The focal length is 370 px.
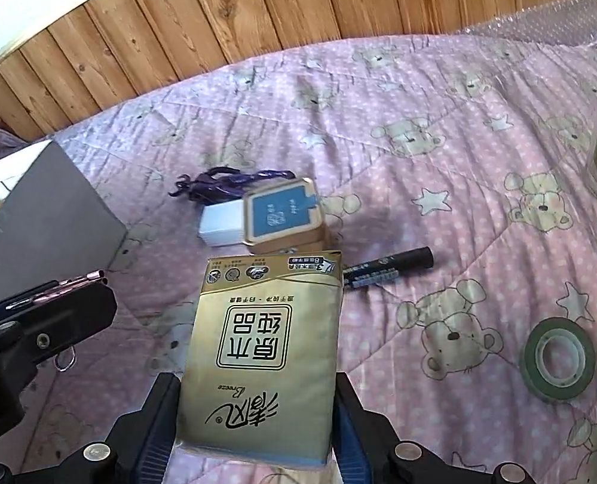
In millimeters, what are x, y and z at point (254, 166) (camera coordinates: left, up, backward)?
(40, 71, -339)

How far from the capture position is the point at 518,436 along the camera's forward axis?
146 millimetres

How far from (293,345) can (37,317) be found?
3.31 inches

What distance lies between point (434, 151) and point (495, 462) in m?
0.239

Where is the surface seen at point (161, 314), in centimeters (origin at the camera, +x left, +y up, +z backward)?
(10.0, -5.2, -25.2)

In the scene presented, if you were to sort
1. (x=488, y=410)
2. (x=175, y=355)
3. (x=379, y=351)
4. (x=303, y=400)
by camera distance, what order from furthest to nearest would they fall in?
1. (x=175, y=355)
2. (x=379, y=351)
3. (x=488, y=410)
4. (x=303, y=400)

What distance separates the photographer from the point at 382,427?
87mm

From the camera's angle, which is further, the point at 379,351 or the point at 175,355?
the point at 175,355

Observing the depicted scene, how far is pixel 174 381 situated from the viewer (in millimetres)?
104

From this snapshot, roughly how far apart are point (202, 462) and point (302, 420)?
4.82 inches

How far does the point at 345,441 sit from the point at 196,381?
5.1 centimetres

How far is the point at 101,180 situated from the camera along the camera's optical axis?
414 mm

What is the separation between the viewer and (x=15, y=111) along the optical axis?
0.593 m

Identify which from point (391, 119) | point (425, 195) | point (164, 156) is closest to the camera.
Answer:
point (425, 195)

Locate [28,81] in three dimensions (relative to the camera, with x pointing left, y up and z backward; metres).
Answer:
(0.518, 0.346, -0.539)

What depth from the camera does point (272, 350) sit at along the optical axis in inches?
4.31

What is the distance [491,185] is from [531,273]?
0.082 metres

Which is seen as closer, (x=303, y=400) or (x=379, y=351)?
(x=303, y=400)

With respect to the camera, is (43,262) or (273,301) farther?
(43,262)

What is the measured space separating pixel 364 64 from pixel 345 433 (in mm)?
445

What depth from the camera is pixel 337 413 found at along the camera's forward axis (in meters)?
0.097

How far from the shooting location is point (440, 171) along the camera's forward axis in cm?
27.8

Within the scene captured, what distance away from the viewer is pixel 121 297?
27.5cm
